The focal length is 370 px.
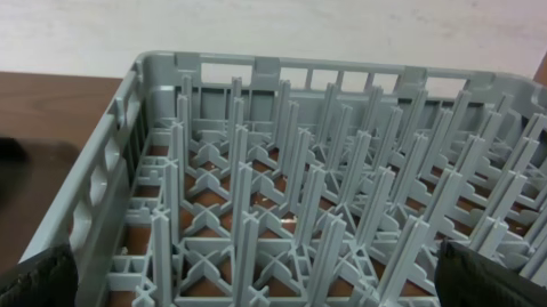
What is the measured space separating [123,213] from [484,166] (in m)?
0.39

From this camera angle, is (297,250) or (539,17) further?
(539,17)

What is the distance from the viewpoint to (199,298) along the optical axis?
10.04 inches

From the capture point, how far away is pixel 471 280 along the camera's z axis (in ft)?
0.27

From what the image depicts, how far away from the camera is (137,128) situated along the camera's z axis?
1.185 feet

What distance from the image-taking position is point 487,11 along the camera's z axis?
574 mm

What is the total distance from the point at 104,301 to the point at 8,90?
40.9 centimetres

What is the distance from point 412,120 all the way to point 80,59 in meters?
0.49

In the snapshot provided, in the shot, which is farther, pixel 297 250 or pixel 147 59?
pixel 147 59

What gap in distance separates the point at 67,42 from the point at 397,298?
0.55m

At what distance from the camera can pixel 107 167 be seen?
0.28 m

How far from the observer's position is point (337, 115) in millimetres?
450

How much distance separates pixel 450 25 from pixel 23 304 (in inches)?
25.28

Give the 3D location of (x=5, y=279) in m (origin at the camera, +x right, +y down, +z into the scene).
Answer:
(-0.056, 0.026, 0.073)

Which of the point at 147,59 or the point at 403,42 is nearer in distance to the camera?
the point at 147,59

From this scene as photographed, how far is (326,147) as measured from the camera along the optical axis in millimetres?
439

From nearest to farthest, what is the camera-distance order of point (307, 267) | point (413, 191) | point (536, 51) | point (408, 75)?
1. point (307, 267)
2. point (413, 191)
3. point (408, 75)
4. point (536, 51)

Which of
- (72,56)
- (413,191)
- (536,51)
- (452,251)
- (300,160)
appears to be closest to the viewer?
(452,251)

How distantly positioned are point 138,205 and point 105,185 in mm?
64

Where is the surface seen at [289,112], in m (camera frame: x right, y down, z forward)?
(0.015, -0.042, 0.373)

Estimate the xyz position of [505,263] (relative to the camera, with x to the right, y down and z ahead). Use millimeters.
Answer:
(191, 90, 322)

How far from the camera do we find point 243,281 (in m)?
0.24

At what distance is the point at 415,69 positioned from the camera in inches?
17.95
